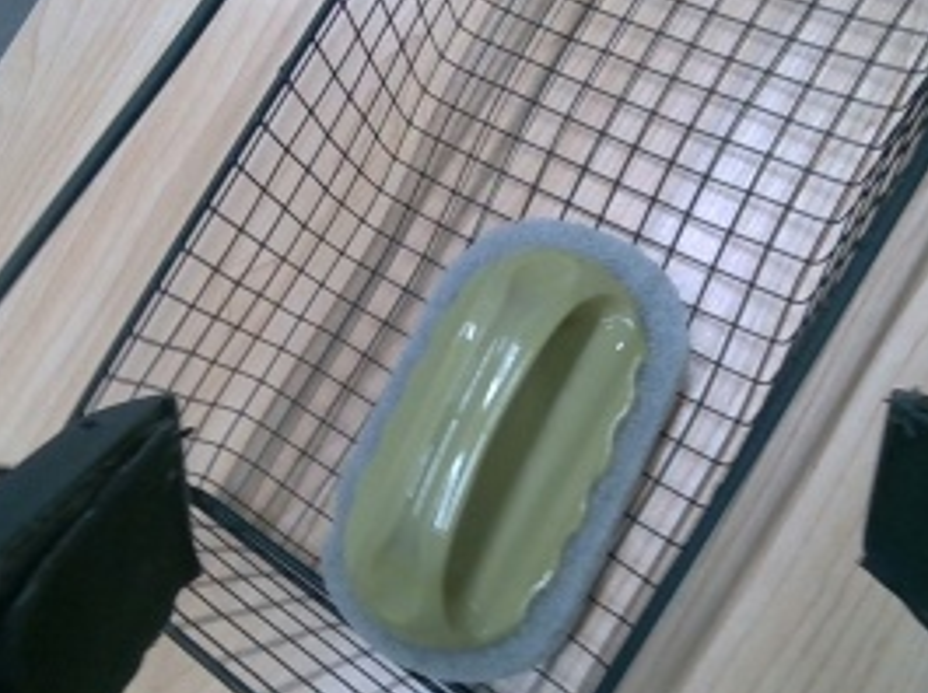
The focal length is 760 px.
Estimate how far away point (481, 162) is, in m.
0.260
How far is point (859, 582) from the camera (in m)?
0.204
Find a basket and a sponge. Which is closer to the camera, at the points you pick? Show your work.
Basket: pixel (705, 110), depth ≈ 24.1 cm
Sponge: pixel (502, 446), depth ≈ 19.7 cm
Depths: 19.7 < 24.1
Answer: sponge
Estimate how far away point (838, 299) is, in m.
0.141
